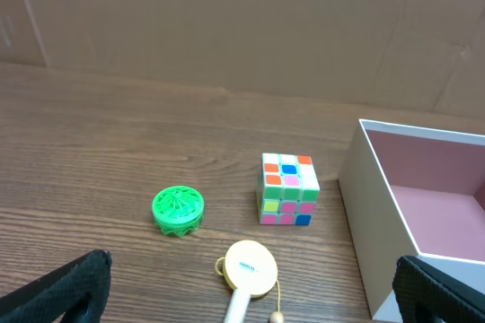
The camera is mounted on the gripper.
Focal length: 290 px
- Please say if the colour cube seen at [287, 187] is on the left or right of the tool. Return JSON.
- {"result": "right"}
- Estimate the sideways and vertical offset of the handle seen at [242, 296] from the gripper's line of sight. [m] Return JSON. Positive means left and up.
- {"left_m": 0.010, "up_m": -0.129}
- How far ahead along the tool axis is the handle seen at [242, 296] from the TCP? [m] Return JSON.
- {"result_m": 0.093}
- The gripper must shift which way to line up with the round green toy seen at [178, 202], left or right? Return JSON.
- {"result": "left"}
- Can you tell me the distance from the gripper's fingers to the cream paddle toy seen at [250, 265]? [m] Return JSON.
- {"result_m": 0.173}
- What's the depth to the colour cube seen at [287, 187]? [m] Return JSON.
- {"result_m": 0.288}
